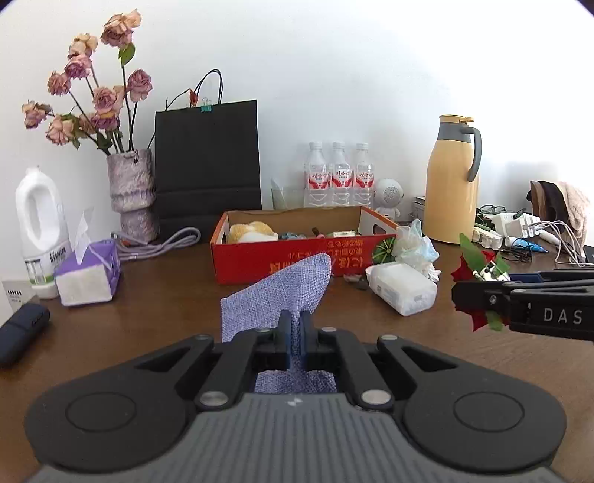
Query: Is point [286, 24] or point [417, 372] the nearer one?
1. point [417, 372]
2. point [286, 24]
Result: 1.
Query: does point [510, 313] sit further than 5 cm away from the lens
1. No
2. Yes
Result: 2.
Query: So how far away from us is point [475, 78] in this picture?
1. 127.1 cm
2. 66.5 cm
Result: 2.
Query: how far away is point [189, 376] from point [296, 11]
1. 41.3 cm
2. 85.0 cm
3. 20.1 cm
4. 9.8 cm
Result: 2.
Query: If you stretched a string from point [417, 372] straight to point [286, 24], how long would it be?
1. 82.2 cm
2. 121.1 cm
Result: 1.
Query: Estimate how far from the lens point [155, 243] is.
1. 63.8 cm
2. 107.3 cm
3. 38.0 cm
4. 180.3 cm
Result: 1.
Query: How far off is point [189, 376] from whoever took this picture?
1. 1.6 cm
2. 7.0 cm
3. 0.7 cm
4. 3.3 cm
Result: 2.
